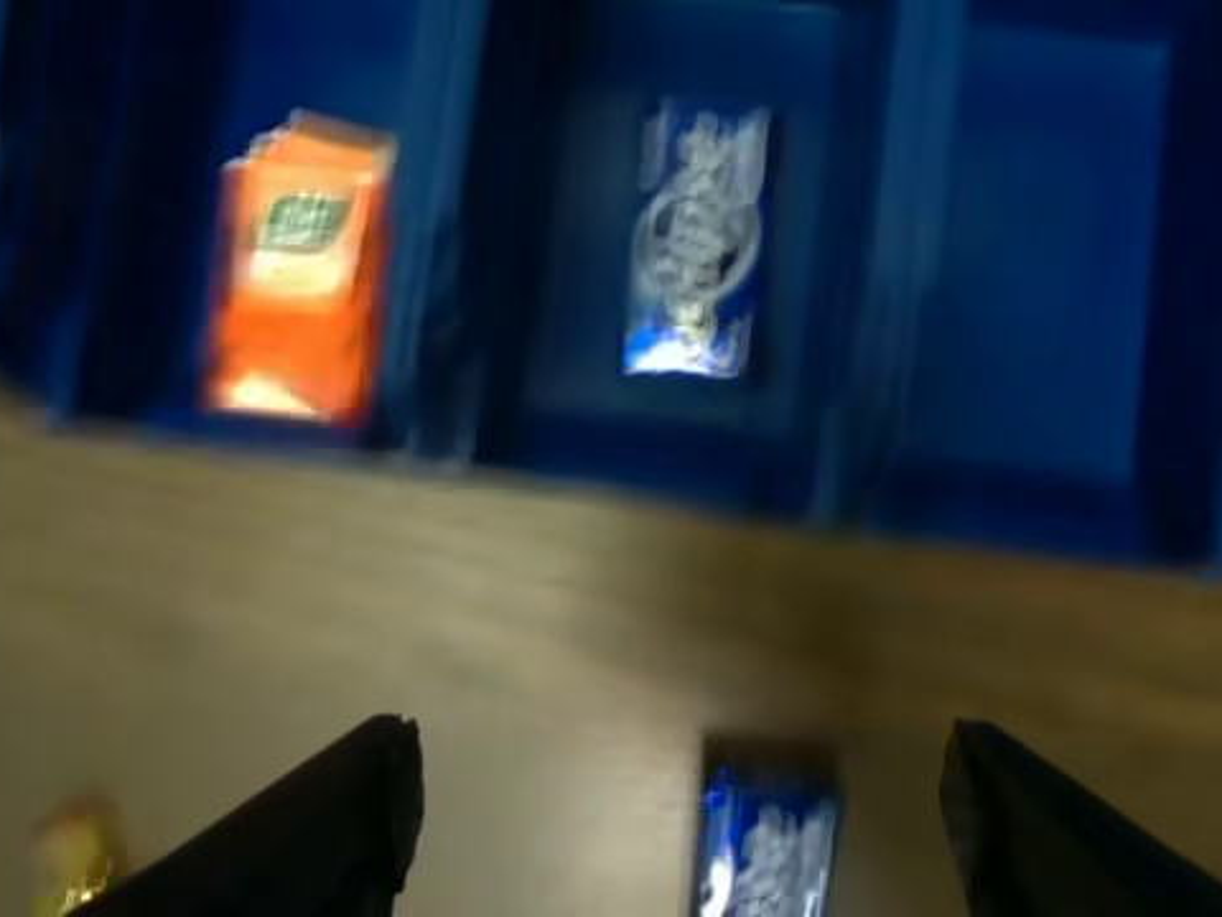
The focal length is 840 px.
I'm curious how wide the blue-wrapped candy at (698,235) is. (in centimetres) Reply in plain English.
For the blue-wrapped candy at (698,235), the width is 3.4 centimetres.

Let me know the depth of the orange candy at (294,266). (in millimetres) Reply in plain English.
The distance between the lens and the orange candy at (294,266) is 199 millimetres.

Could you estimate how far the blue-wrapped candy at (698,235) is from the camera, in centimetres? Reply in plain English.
The depth of the blue-wrapped candy at (698,235) is 22.1 centimetres.

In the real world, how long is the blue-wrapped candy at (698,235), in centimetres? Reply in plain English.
The span of the blue-wrapped candy at (698,235) along its longest direction is 7.4 centimetres.

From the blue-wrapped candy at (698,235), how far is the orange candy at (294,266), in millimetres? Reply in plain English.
Taking depth into account, the blue-wrapped candy at (698,235) and the orange candy at (294,266) are 100 millimetres apart.

